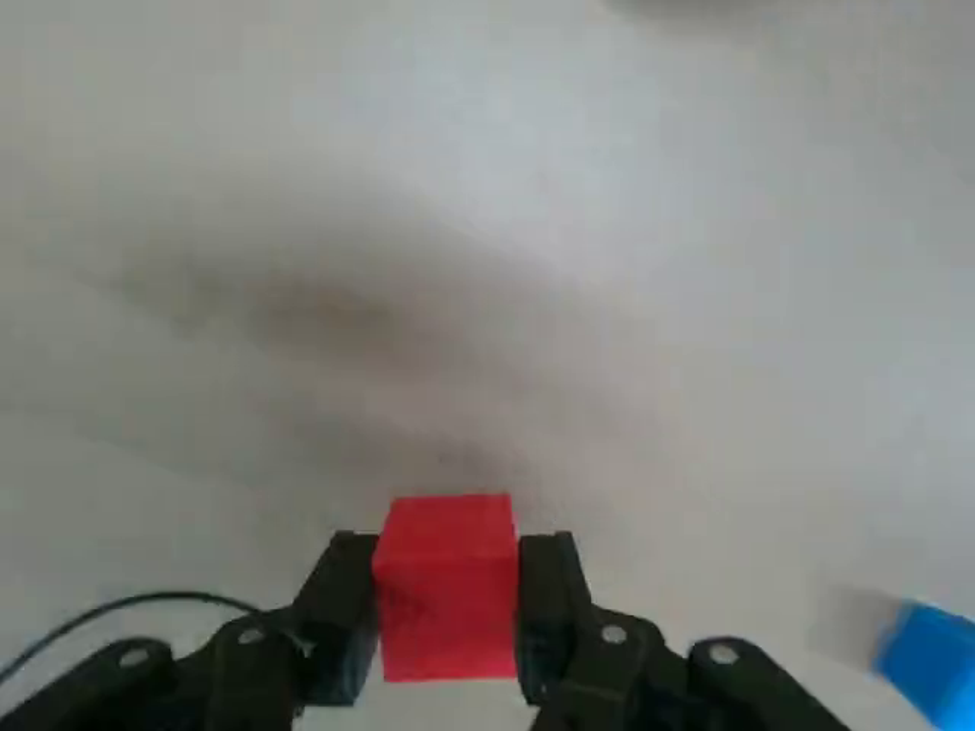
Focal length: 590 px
Operator: If the red magnetic block at (445, 559) were nudged slightly to the right from the camera's view, would the red magnetic block at (445, 559) and the blue magnetic block at (925, 655) end up further apart or closer together?
Robot: Closer together
Operator: Suppose someone rolled the red magnetic block at (445, 559) directly at the blue magnetic block at (925, 655). Would it head toward the left or right of the photo?
Robot: Right
Operator: If the gripper always grabs whichever remaining object is closest to the camera, would it grab the red magnetic block at (445, 559) later than the blue magnetic block at (925, 655)?
Robot: No
